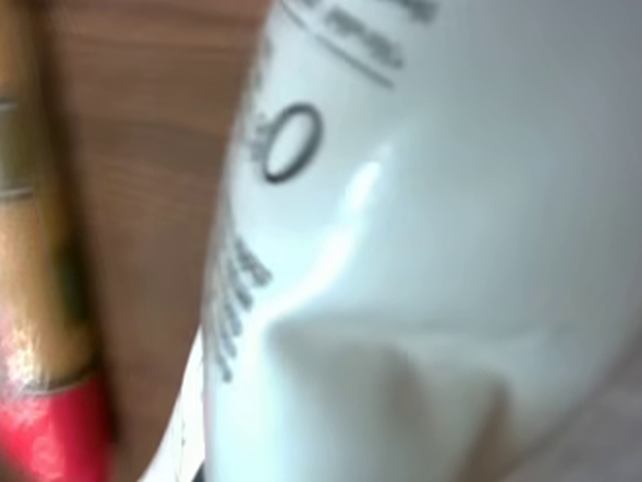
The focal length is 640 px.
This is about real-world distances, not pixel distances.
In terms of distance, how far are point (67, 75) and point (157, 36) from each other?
1.75 inches

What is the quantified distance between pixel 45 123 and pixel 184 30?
67 millimetres

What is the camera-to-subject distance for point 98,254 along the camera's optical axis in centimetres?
21.6

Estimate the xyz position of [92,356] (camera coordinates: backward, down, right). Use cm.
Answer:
(-23.5, 4.4, -8.7)

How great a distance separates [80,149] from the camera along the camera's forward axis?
198 millimetres

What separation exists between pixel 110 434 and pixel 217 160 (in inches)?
6.21

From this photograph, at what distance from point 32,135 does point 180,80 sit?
6.0 cm

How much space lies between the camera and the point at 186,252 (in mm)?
187

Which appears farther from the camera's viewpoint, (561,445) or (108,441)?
(108,441)

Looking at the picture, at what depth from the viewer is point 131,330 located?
223 mm

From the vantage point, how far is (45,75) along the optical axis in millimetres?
190

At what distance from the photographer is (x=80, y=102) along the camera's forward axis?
0.19m

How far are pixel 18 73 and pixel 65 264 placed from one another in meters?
0.07

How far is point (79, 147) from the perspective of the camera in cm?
19.9

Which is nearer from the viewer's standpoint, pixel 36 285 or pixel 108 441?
pixel 36 285

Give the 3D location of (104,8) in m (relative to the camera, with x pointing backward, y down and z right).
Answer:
(-0.167, -0.062, -0.058)

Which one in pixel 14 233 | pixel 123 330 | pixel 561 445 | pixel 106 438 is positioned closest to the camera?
pixel 561 445

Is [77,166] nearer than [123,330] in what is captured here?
Yes

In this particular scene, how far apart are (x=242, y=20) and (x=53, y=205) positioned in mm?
99

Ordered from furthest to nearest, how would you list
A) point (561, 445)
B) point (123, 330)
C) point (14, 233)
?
point (123, 330) > point (14, 233) > point (561, 445)

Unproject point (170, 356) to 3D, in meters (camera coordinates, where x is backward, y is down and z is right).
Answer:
(-0.214, 0.040, -0.052)

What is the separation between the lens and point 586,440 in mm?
133

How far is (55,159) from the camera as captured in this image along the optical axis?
19.9cm
